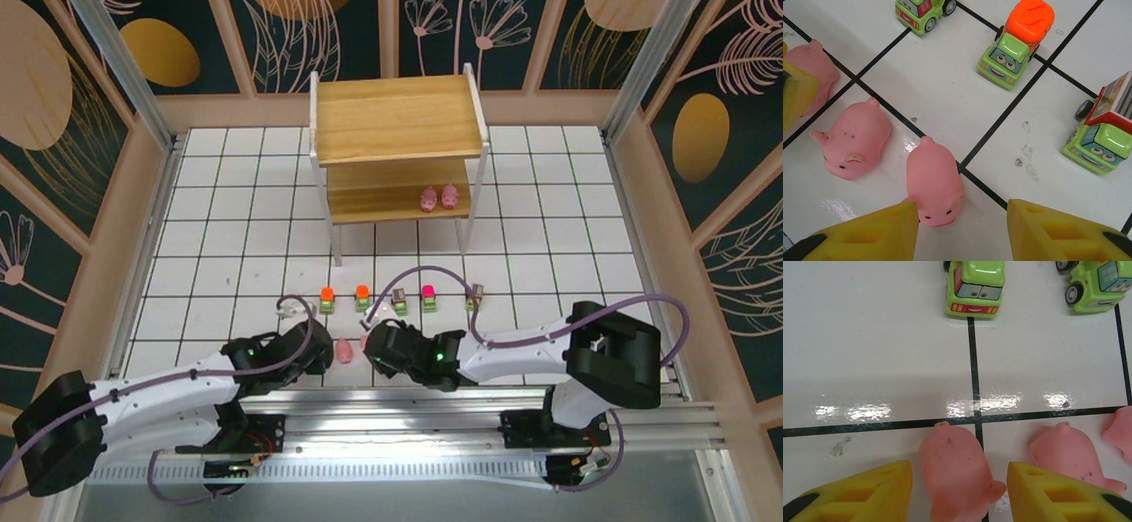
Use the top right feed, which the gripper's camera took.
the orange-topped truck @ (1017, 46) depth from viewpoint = 5.1 in.
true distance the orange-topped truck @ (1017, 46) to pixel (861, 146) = 4.2 in.
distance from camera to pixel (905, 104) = 5.9 in.
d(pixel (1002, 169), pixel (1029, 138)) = 1.1 in.
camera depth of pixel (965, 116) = 5.8 in.
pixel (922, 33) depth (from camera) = 6.3 in.
